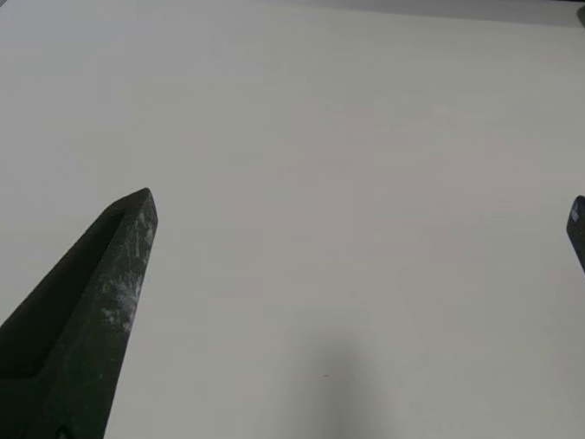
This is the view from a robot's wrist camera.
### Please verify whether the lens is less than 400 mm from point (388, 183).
yes

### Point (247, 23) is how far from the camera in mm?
382 mm

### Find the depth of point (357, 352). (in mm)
199 mm

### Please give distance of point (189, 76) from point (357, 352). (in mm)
203 mm

